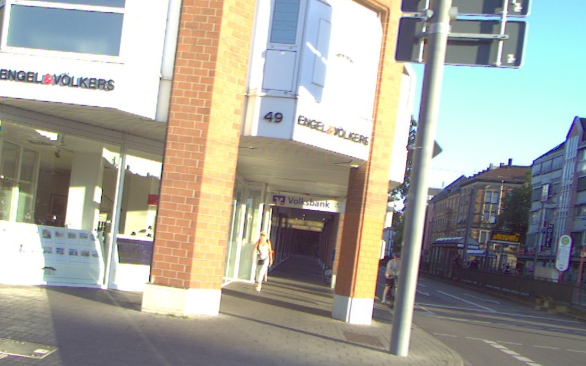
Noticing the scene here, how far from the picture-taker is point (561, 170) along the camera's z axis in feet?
254

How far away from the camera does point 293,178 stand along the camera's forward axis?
17189 mm

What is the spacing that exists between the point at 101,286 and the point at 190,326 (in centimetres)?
392

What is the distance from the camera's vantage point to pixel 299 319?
11556 mm

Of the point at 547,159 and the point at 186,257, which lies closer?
the point at 186,257

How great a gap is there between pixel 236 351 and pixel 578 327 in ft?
53.2

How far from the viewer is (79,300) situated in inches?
372

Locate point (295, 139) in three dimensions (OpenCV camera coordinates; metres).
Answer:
(0.01, -0.75, 10.76)

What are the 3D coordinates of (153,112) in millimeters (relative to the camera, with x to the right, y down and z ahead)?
(-2401, -1177, 9928)

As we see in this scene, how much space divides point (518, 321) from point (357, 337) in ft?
36.2

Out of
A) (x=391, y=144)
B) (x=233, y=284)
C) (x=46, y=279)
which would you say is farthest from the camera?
(x=233, y=284)

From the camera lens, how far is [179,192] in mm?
9857

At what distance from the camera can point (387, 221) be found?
1668 cm

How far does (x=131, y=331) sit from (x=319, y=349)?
2.75 metres

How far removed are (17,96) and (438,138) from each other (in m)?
6.89

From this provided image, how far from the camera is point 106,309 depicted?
8808 mm

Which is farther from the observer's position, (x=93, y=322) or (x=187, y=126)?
(x=187, y=126)

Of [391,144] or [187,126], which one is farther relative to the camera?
[391,144]

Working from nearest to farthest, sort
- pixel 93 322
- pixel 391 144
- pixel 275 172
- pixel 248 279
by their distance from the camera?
pixel 93 322 < pixel 391 144 < pixel 275 172 < pixel 248 279

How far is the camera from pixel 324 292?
19716 mm

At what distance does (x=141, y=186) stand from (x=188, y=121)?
953cm

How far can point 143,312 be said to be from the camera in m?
9.14

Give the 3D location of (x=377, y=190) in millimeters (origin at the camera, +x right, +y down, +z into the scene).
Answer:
(1783, 188, 13274)
